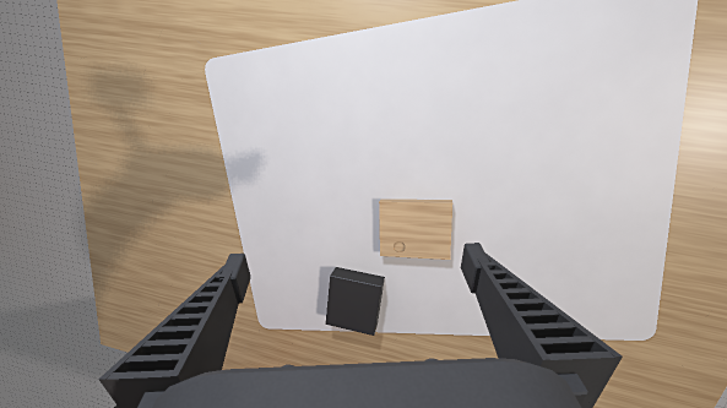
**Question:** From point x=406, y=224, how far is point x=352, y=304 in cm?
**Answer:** 12.8

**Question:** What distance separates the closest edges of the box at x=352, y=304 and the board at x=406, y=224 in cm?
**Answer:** 3.4

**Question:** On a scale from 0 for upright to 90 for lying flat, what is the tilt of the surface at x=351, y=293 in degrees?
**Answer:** 90

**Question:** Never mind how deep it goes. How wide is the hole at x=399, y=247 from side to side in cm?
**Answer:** 1.5

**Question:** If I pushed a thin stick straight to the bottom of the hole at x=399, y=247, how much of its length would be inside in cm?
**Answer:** 0.3

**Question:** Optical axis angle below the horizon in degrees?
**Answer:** 72

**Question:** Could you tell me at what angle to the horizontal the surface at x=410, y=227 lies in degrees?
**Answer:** 0

